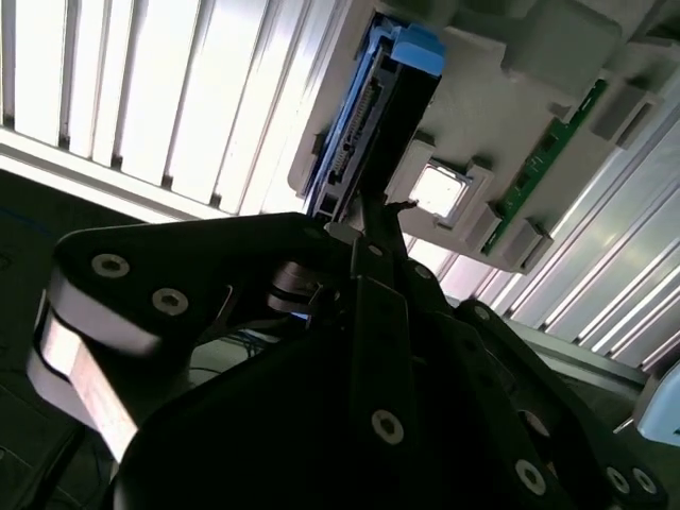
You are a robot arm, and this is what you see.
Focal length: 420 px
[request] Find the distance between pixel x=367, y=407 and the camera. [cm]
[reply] 6.8
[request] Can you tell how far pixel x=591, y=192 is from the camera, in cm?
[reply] 31.7
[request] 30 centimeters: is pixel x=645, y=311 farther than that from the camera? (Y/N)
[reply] Y
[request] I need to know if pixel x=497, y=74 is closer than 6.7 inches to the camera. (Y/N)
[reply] N
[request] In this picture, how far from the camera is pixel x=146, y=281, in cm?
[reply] 7.8
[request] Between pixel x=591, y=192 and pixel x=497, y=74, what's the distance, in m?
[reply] 0.122
